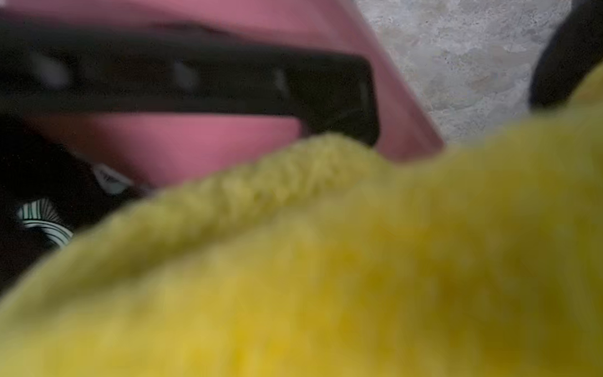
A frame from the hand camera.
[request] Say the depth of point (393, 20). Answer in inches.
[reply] 15 inches
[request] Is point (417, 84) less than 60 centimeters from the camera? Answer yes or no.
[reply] Yes
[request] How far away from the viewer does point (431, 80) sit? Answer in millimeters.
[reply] 343 millimeters
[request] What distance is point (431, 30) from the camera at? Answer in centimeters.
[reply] 36 centimeters
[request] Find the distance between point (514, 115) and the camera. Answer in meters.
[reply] 0.29 meters
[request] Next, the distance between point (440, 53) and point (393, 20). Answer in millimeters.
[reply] 67 millimeters
